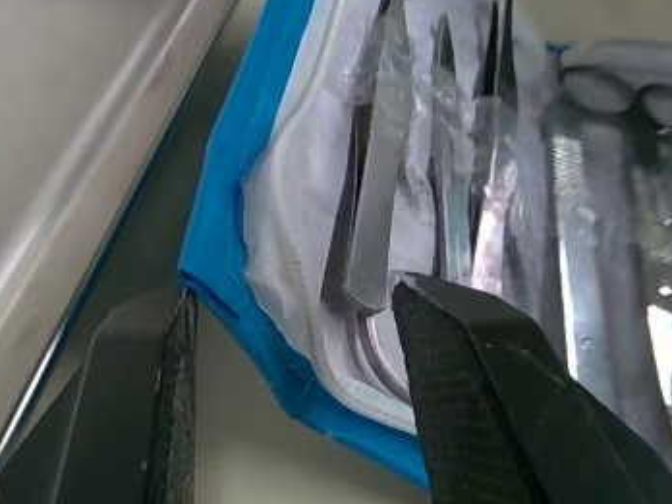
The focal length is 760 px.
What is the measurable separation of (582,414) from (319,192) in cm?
6.7

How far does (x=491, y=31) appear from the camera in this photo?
20.9 centimetres

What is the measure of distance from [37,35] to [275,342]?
0.154 m

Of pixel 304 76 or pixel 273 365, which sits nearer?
pixel 273 365

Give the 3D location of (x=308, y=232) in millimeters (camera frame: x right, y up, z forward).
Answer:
(-5, 3, 121)

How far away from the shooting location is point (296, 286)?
0.373ft

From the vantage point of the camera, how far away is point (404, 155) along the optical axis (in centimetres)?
15.4

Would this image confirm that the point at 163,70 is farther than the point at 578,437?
Yes

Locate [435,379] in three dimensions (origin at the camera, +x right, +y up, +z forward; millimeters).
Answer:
(11, -14, 88)

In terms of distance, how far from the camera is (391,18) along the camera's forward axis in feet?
0.573

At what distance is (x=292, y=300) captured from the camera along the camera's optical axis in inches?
4.45

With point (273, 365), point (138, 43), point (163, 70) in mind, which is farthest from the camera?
point (138, 43)

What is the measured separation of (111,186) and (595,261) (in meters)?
0.107

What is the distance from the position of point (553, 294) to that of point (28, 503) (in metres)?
0.129

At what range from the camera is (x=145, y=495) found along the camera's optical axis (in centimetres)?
6.0

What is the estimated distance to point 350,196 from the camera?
0.446ft

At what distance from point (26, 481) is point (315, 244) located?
0.067 m

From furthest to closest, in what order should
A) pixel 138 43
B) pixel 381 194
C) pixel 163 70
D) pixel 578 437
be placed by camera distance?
pixel 138 43
pixel 163 70
pixel 381 194
pixel 578 437

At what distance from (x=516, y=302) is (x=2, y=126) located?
13.2 centimetres

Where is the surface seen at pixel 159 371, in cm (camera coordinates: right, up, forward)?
(-1.7, -1.1, 7.2)

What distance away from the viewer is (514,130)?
7.51 inches

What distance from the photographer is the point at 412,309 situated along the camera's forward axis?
9.5cm
